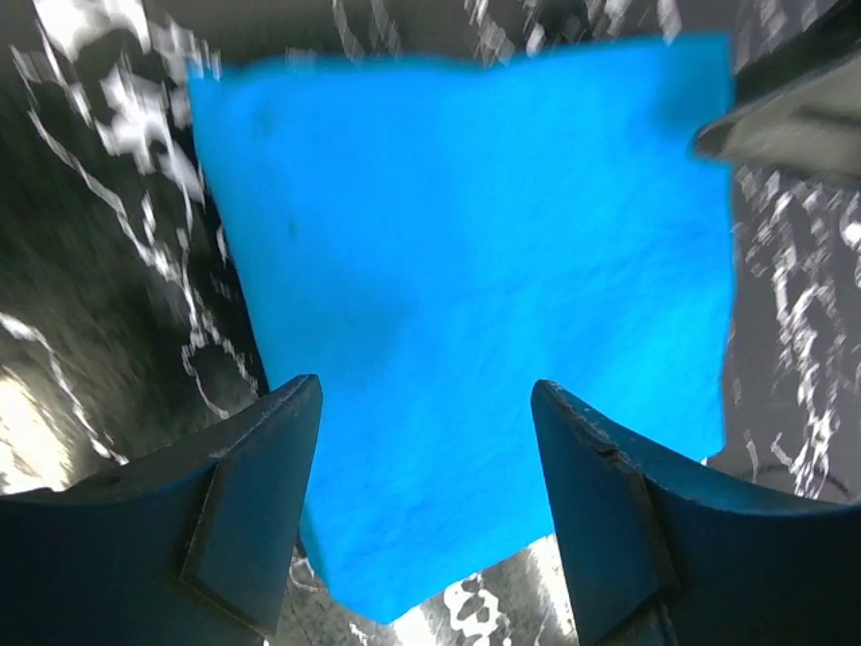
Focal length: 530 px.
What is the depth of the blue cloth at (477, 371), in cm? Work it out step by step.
Real size ≈ 19.7 cm
Edges: (459, 64), (489, 566)
Apparent size = √((489 − 459)² + (566 − 64)²) = 503 px
Distance from the camera = focal length × real size ÷ apparent size = 530 × 19.7 ÷ 503 = 20.8 cm
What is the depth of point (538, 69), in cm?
20.3
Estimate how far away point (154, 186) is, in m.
0.167
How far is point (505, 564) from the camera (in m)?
0.263
